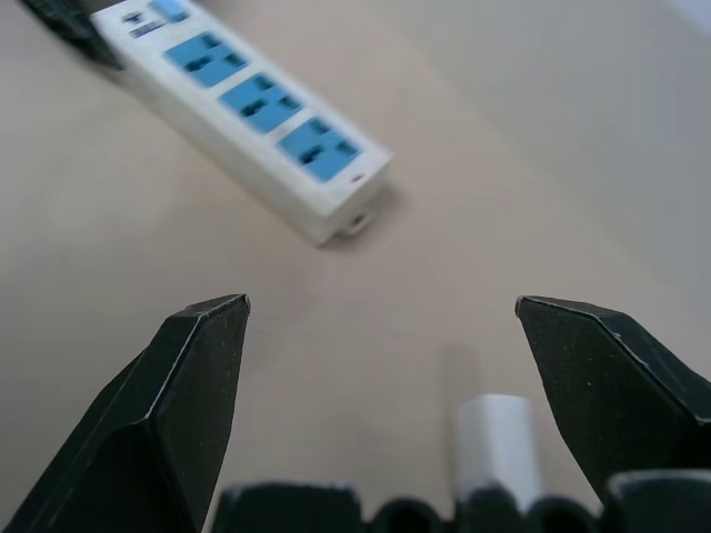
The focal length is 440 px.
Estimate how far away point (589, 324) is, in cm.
7.5
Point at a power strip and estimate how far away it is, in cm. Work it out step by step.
Pixel: (274, 136)
Edge pixels: (204, 150), (275, 64)
Size in pixels = √((275 - 204)² + (150 - 64)²) = 112 px
Physical size ≈ 6.4 cm
Depth = focal length × physical size / size in pixels = 440 × 6.4 / 112 = 25.1 cm
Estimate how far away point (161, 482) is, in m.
0.06
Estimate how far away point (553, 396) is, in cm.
8.8
